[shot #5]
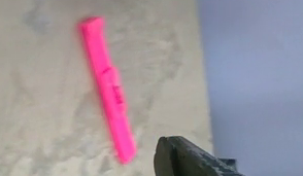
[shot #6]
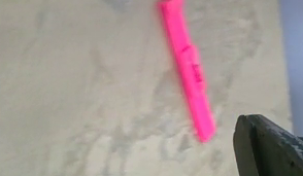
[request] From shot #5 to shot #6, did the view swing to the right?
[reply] No.
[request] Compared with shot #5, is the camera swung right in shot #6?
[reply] No.
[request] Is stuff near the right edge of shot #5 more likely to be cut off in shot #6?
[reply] Yes.
